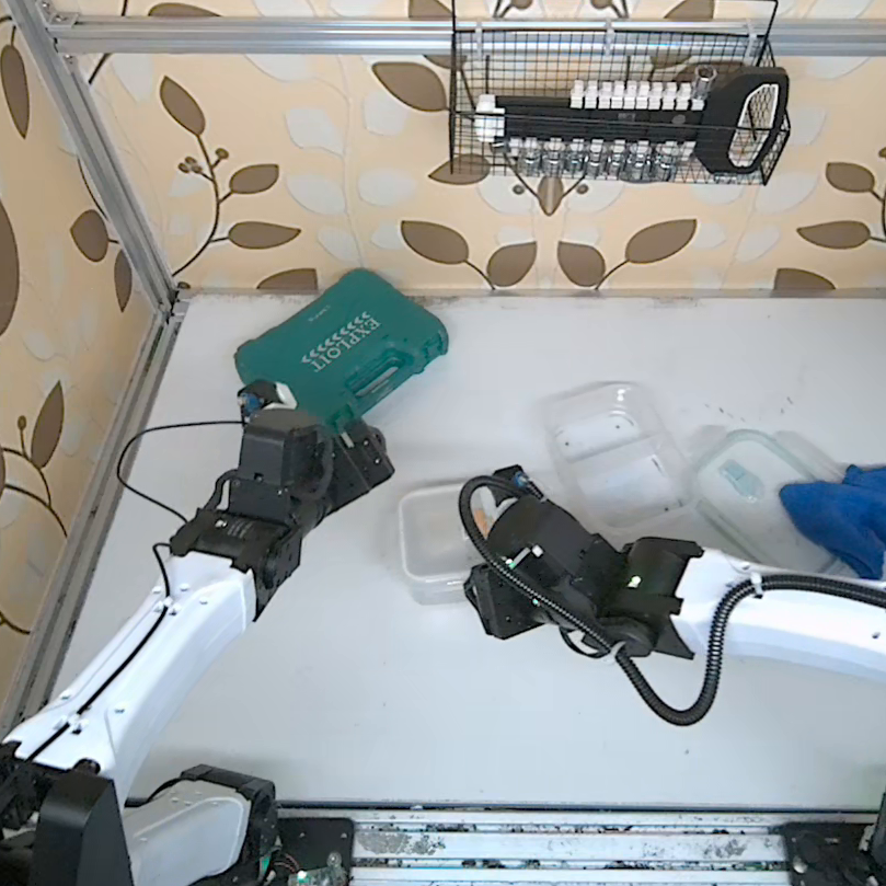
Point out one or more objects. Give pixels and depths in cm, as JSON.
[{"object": "black socket set holder", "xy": [606, 126], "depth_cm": 86.4}, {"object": "back black wire basket", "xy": [628, 89], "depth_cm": 82.7}]
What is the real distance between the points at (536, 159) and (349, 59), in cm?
27.9
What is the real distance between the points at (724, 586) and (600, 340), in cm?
66.5
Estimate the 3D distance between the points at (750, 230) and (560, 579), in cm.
74.0
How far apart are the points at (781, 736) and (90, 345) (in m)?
0.985
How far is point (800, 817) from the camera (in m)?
0.779
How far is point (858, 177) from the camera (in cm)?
110.5
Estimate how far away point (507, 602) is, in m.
0.726
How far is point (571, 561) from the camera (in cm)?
62.1
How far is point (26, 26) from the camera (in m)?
0.913
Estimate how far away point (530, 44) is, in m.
0.937
